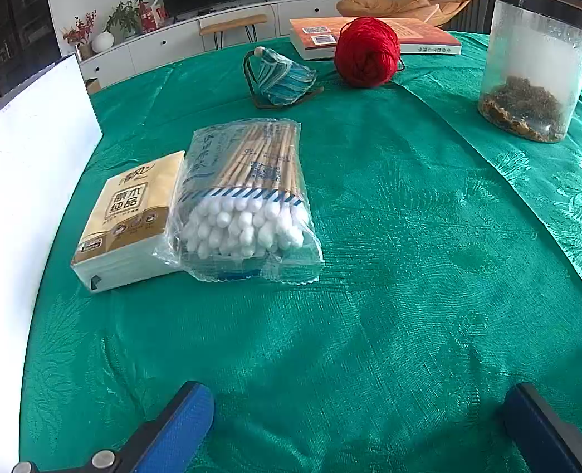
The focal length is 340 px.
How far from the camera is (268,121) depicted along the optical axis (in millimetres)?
229

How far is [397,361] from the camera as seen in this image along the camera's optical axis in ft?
0.37

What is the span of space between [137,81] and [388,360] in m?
0.54

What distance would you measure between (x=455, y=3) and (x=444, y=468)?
7.810 feet

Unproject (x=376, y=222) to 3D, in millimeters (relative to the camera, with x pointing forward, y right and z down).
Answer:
(164, 41, -7)

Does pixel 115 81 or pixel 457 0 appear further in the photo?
pixel 115 81

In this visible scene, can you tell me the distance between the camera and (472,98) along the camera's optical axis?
0.27 metres

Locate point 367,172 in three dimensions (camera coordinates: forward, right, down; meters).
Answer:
(0.194, 0.043, -0.037)

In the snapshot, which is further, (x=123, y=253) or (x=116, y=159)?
(x=116, y=159)

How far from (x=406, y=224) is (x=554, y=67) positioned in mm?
176

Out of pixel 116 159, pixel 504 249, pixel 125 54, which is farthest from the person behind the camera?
pixel 125 54

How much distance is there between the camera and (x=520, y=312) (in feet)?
0.38

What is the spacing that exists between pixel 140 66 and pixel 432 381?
305.0cm

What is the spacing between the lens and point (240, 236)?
0.14 metres

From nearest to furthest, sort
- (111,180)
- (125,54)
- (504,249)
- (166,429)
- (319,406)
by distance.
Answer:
(166,429)
(319,406)
(504,249)
(111,180)
(125,54)

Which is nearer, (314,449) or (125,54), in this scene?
(314,449)

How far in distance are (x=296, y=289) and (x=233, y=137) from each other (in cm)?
11.1

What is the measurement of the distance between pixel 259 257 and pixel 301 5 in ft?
9.31

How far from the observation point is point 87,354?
13.6 centimetres

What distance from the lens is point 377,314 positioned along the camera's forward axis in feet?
0.42

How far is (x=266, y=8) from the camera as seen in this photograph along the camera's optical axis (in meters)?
2.27

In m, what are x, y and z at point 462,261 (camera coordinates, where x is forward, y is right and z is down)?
(0.139, 0.076, 0.010)

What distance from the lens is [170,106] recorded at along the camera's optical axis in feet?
1.10
